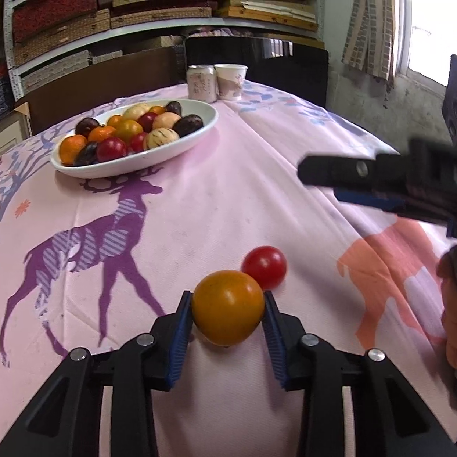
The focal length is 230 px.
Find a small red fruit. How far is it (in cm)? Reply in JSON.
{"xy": [264, 266], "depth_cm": 13.5}
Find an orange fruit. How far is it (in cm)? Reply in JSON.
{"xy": [228, 307], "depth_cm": 9.8}
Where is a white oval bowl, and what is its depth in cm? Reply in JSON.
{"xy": [157, 156], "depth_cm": 21.9}
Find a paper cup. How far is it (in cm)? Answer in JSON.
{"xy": [231, 81], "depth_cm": 40.1}
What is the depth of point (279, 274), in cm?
13.6
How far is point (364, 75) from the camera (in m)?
0.955
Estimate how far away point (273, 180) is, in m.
0.230
